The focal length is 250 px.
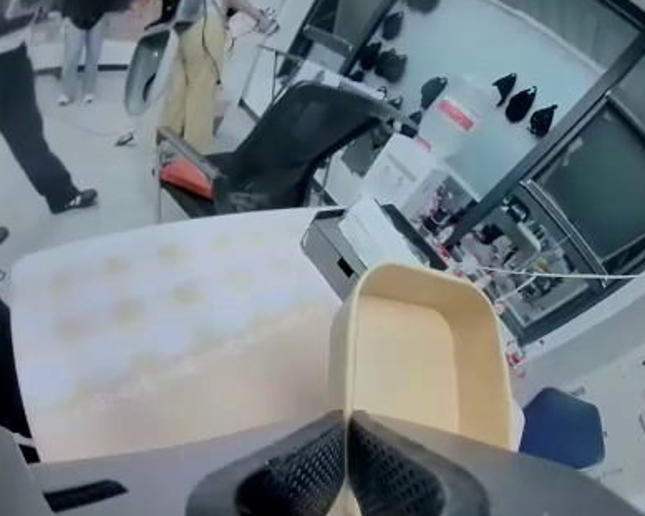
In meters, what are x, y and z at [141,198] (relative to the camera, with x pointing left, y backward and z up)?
(1.269, -1.598, 0.443)

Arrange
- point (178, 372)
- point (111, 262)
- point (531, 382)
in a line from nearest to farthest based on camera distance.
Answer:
point (178, 372) < point (111, 262) < point (531, 382)

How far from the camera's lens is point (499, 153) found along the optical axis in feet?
5.353

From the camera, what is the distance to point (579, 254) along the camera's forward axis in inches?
50.10

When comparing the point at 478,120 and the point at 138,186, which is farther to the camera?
the point at 138,186

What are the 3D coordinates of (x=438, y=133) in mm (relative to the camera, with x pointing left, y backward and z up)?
(-661, -1335, 747)

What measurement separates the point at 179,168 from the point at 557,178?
243.0 cm

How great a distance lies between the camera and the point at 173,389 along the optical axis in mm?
234

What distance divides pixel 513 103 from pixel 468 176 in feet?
2.217

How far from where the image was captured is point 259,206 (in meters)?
1.083

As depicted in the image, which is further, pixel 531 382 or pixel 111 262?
pixel 531 382

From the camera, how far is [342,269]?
424mm

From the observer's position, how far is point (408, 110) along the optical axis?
2.103 m

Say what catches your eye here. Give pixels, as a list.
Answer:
- container (420,350)

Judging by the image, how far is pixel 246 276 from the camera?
0.378m

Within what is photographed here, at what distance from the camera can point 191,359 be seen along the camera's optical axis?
10.40 inches

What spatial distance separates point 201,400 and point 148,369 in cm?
6.8

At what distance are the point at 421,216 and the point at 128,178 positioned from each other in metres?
2.291
